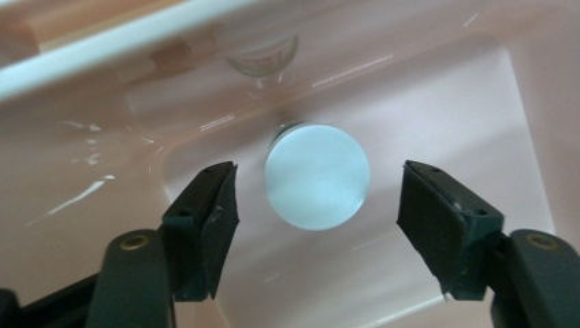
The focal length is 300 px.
required jaw opening for the pale round cap (cm):
3.9
estimated depth of the pale round cap (cm):
10.9
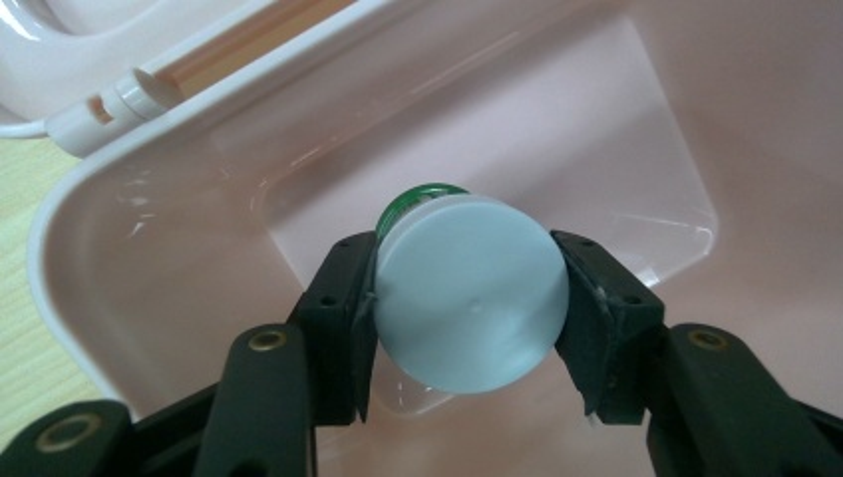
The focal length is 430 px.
required jaw opening for the small bottle (cm):
4.1
estimated depth of the small bottle (cm):
8.9
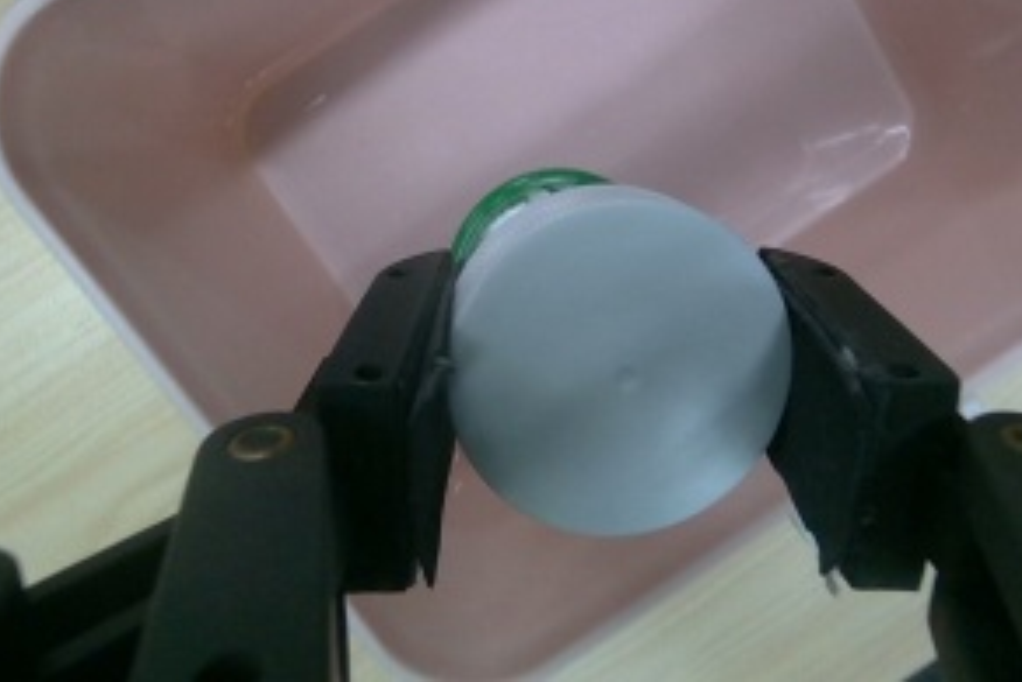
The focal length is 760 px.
required jaw opening for the grey-white cap (cm):
4.0
estimated depth of the grey-white cap (cm):
8.9
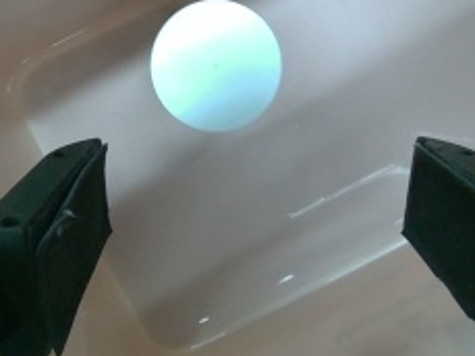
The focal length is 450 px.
required jaw opening for the white ball (cm):
3.9
estimated depth of the white ball (cm):
13.5
